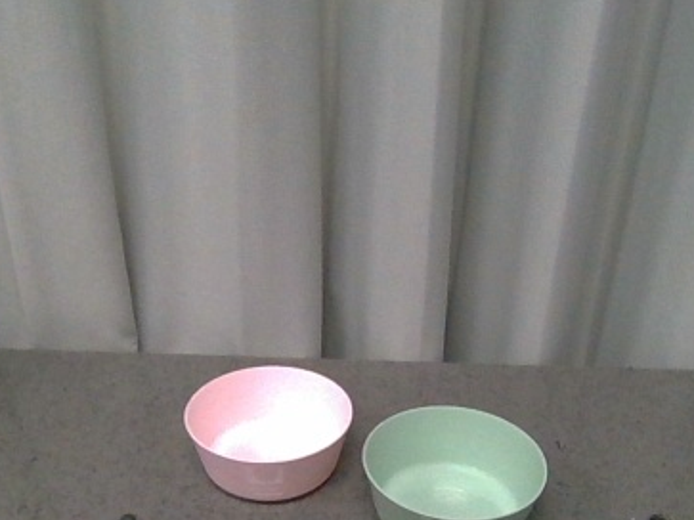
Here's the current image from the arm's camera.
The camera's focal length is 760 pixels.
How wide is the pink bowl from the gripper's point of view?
I'd say 11.3 centimeters.

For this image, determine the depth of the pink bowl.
It's about 59.8 centimeters away.

